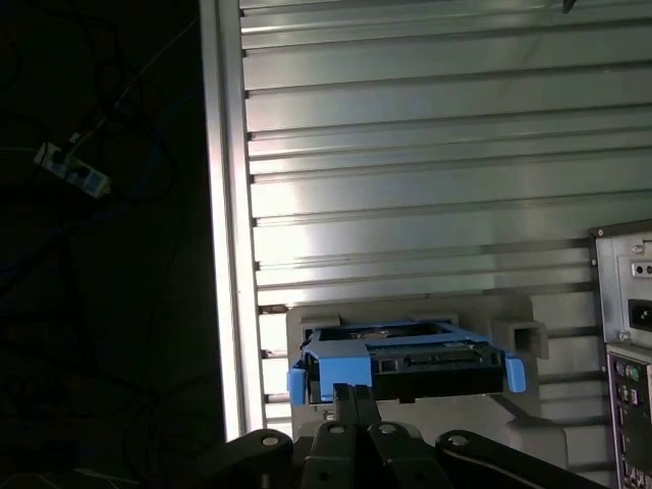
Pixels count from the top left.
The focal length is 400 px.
[INFO] the grey holder near (524, 336) to the disk near (408, 359) dist: 17.2 cm
[INFO] farther from viewpoint the power strip near (70, 167) vs the ribbed tabletop near (408, 133): the power strip
[INFO] nearer to lens (the disk near (408, 359) / the computer case near (623, 336)): the disk
[INFO] farther one between the point at (165, 26) and the grey holder near (524, 336): the point at (165, 26)
[INFO] distance camera to the point at (47, 41): 121.4 cm
[INFO] 3D dist the power strip near (70, 167) to the point at (47, 41): 40.1 cm
[INFO] farther target (the point at (601, 425), the point at (26, 15)): the point at (26, 15)
